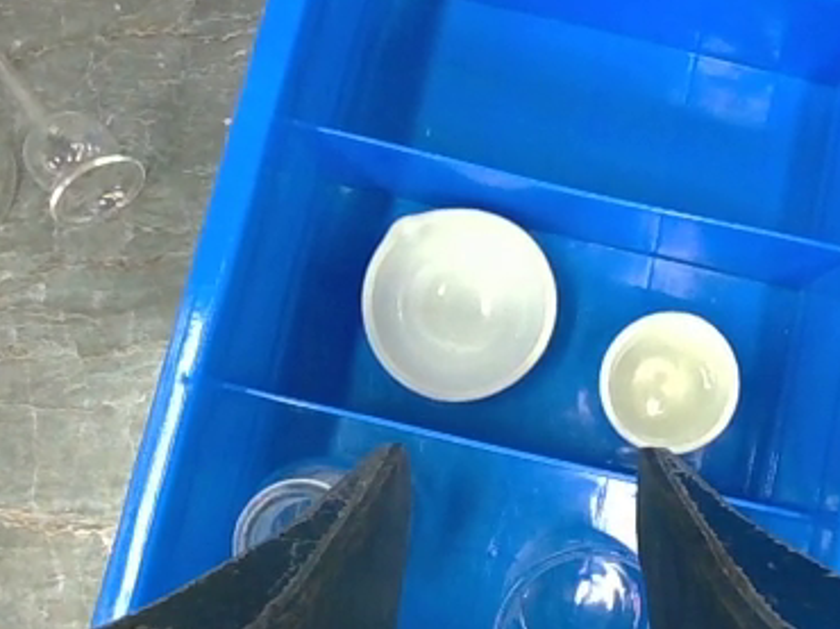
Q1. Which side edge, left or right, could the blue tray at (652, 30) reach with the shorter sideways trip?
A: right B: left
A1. A

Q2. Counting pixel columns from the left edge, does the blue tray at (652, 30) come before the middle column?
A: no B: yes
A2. A

